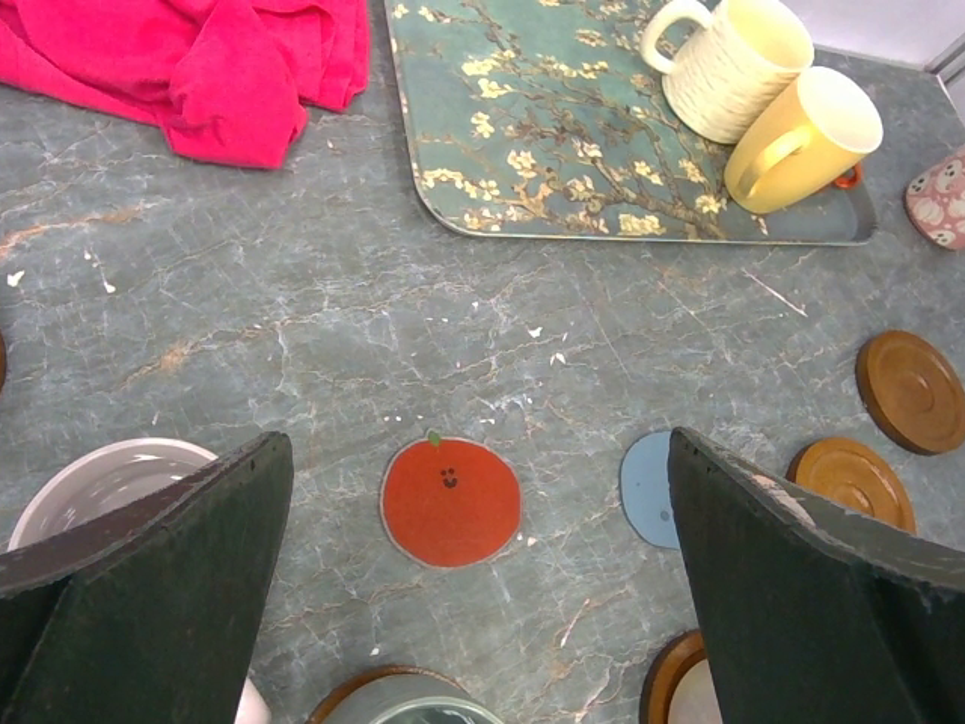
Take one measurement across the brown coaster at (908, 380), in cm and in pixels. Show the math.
Real size ≈ 10.6 cm
Edge pixels: (879, 337), (947, 450)
Size in pixels = √((947 - 879)² + (450 - 337)²) = 132 px
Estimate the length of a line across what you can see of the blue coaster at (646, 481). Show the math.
Real size ≈ 7.0 cm
Edge pixels: (643, 437), (651, 543)
Size in pixels = √((651 - 643)² + (543 - 437)²) = 106 px
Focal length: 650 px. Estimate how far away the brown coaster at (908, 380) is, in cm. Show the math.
Depth = focal length · real size / size in pixels = 650 · 10.6 / 132 = 52.2 cm
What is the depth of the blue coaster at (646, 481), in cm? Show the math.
Depth = focal length · real size / size in pixels = 650 · 7.0 / 106 = 42.9 cm
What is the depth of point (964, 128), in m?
0.76
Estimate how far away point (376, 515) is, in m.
0.38
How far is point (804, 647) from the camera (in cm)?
8.6
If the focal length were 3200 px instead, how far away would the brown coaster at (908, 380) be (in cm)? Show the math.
Depth = focal length · real size / size in pixels = 3200 · 10.6 / 132 = 257.0 cm
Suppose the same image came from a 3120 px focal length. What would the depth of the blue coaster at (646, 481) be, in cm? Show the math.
Depth = focal length · real size / size in pixels = 3120 · 7.0 / 106 = 206.0 cm
